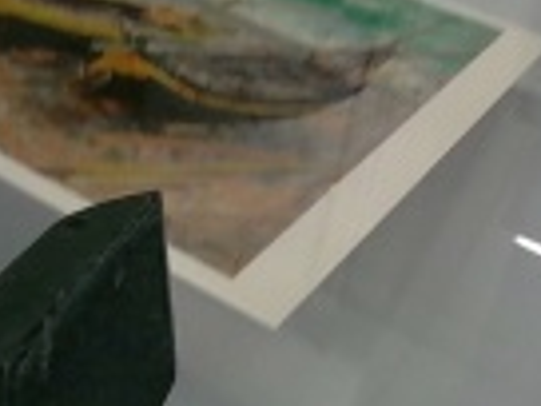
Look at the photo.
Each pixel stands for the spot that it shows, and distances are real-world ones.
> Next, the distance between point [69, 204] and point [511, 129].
I get 5.0 in.
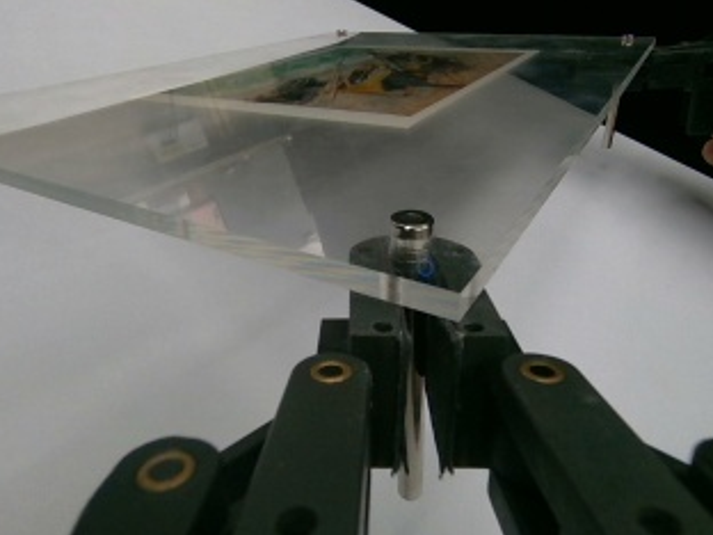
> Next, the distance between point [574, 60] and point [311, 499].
I get 11.5 in.
